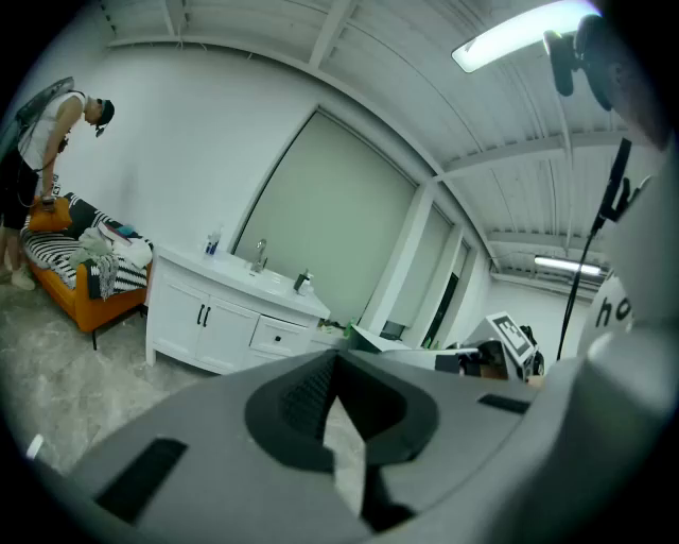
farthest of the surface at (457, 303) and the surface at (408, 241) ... The surface at (457, 303).
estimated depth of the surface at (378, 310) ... 1.78 m.
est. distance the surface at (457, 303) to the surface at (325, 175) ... 3.05 m.
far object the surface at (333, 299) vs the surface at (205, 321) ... The surface at (333, 299).
